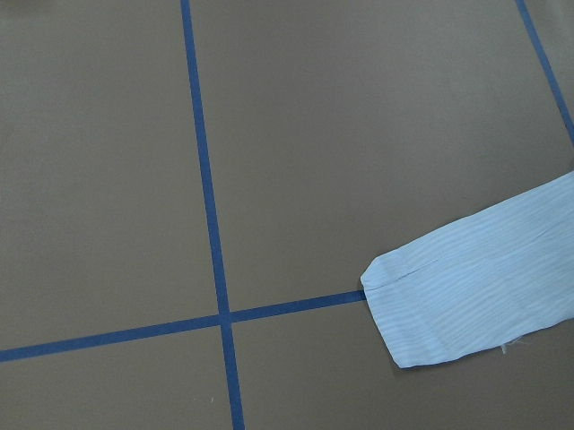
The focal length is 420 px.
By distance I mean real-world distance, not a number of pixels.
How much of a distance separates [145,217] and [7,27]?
0.909ft

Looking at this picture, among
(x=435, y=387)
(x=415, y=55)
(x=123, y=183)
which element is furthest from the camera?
(x=415, y=55)

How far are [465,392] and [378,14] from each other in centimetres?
41.6

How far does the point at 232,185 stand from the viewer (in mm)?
422

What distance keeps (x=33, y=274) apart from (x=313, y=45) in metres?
0.37

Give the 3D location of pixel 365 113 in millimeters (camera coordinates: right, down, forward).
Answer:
(84, -113, 452)

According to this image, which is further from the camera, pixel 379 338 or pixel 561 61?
pixel 561 61

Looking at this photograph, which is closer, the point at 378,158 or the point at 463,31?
the point at 378,158

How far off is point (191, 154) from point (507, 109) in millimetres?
348

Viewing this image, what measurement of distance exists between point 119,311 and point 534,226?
0.42m

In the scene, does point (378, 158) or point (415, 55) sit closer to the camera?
point (378, 158)

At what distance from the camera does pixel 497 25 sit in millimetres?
491

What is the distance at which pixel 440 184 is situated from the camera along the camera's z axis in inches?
17.06

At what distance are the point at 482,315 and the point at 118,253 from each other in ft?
1.15

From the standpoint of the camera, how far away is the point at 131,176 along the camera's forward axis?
1.379 ft

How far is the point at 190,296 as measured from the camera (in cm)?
39.2

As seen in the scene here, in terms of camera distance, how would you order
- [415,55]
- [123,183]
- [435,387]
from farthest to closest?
[415,55], [123,183], [435,387]

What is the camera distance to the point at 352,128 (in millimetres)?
446

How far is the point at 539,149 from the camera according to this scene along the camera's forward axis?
44.9 cm

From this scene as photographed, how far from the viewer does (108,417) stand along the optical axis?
0.36 m

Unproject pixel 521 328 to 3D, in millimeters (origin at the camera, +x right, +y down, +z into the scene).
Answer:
(223, 106, 396)

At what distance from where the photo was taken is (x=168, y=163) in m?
0.43

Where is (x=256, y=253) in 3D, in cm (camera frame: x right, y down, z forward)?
(-3.0, 3.6, 40.5)
